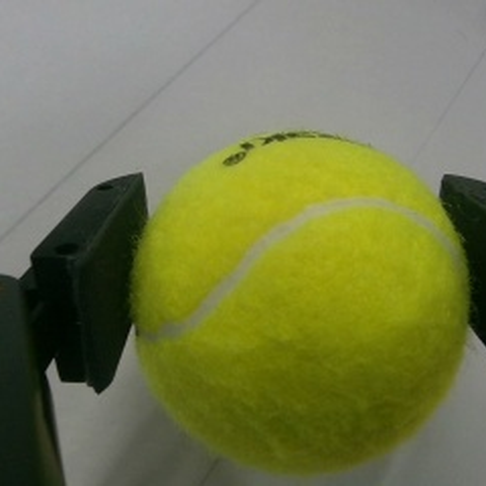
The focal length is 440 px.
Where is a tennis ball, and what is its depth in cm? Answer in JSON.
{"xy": [300, 278], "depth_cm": 6.9}
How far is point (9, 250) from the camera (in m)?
0.135
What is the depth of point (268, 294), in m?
0.070
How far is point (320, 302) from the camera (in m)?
0.069
